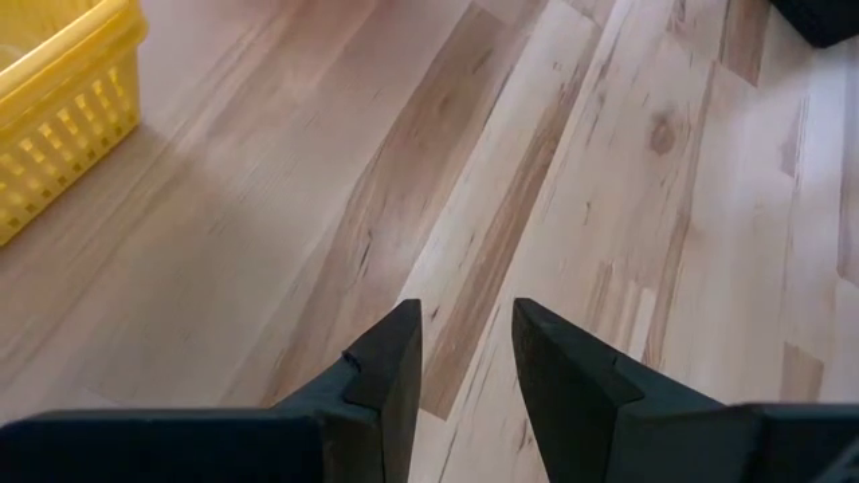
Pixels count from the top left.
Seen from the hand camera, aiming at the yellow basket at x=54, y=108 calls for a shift up.
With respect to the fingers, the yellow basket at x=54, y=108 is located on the left.
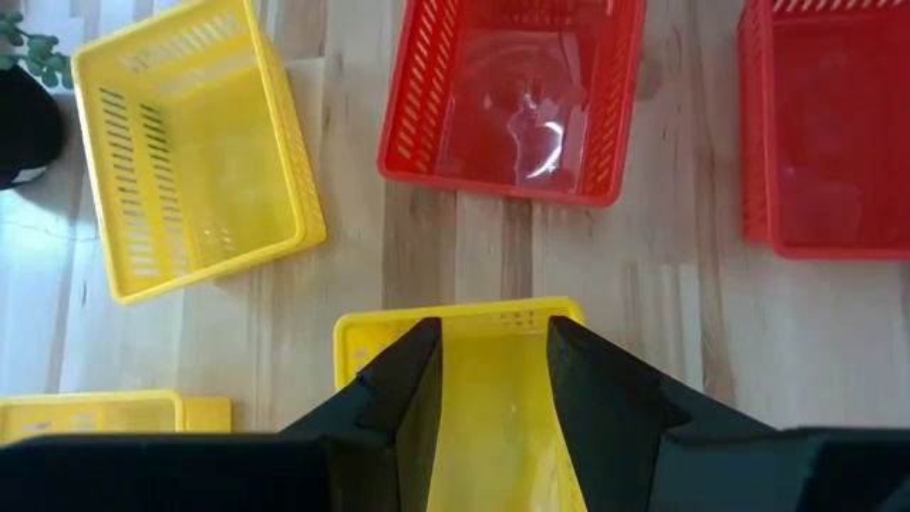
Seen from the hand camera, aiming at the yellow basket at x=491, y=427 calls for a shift down.
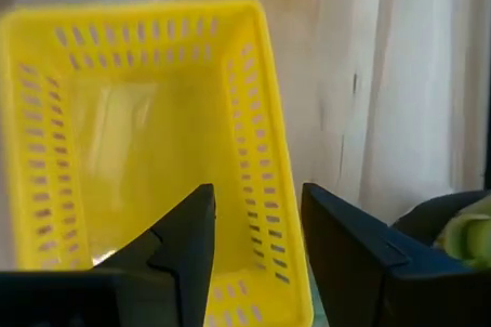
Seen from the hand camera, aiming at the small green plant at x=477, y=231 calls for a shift down.
